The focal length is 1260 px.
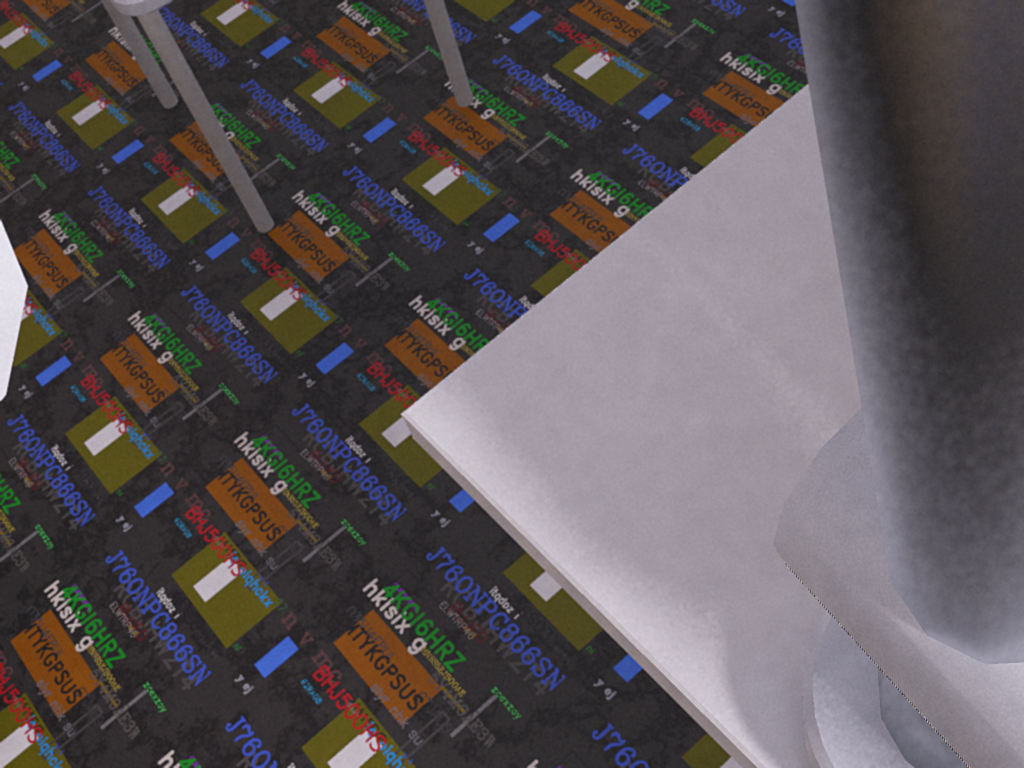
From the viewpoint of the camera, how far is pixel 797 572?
40.1 centimetres

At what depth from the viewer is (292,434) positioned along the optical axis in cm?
174.4

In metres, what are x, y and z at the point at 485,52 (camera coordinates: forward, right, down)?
(2.095, -0.044, -0.550)

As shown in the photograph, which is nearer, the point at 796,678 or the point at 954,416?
the point at 954,416

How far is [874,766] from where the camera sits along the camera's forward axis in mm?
463

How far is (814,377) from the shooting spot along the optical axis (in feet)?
1.968

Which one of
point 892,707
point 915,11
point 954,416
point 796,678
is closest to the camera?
point 915,11

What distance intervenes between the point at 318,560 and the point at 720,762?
56.7 centimetres

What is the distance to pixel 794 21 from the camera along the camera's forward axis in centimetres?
198.9

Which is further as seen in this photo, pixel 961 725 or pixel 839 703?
pixel 839 703

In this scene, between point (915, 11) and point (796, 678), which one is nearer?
point (915, 11)

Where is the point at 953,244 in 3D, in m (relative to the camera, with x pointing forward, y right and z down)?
(0.181, 0.063, -0.020)

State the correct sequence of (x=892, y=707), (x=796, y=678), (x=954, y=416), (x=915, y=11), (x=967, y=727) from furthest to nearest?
(x=796, y=678) > (x=892, y=707) > (x=967, y=727) > (x=954, y=416) > (x=915, y=11)

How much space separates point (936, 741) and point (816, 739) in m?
0.060

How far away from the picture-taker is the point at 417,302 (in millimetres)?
1829

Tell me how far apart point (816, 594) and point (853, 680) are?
101 millimetres

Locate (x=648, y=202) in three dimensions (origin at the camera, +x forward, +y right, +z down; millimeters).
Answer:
(1844, 199, -265)

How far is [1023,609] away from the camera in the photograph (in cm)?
29.8

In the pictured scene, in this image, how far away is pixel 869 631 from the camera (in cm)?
37.6

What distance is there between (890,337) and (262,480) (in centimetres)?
155.2

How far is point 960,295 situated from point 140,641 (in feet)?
5.116

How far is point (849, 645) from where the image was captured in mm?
490

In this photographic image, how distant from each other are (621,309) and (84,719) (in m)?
1.184
